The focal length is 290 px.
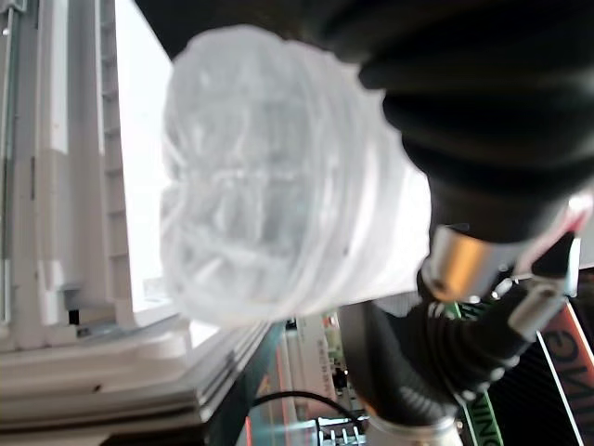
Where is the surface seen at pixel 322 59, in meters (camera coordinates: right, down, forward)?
(0.008, -0.069, 0.113)

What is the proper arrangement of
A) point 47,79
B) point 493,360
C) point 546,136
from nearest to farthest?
1. point 546,136
2. point 493,360
3. point 47,79

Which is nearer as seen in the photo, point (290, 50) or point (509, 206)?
point (509, 206)

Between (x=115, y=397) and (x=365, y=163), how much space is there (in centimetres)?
15.5

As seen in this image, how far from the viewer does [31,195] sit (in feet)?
0.733

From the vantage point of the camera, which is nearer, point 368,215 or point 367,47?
point 367,47

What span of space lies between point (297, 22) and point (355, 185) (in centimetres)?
5.9

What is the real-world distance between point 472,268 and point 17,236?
301 mm

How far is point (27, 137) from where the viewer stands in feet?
0.765

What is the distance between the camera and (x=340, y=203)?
0.389 feet

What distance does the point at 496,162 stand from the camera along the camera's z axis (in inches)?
2.68

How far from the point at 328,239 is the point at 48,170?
9.16 inches

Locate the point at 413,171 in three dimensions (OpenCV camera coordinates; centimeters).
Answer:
(4.6, -2.8, 11.9)

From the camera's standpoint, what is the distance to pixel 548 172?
76mm

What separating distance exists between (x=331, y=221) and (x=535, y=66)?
75mm

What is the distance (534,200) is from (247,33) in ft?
0.389

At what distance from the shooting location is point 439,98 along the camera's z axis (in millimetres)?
79

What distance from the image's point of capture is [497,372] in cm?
17.0

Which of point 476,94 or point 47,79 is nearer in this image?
point 476,94

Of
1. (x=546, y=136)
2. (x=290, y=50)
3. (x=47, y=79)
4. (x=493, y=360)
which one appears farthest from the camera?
(x=47, y=79)

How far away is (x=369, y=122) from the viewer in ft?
0.377

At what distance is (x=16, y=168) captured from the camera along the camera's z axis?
229mm

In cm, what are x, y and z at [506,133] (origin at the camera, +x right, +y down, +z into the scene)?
(5.1, -2.6, 7.3)
